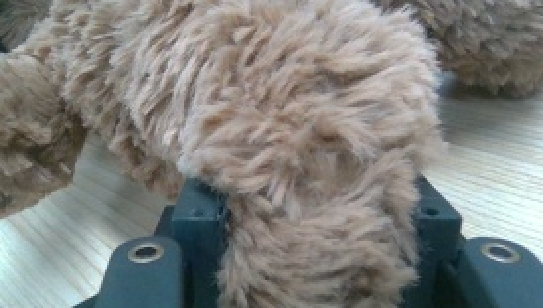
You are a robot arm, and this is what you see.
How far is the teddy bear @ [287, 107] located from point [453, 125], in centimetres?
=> around 12.7 cm
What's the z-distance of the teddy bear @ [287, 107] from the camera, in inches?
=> around 3.1 in
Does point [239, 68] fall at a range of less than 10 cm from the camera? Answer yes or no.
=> yes
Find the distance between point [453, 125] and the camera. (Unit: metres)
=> around 0.182 m
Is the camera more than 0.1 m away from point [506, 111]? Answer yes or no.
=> yes
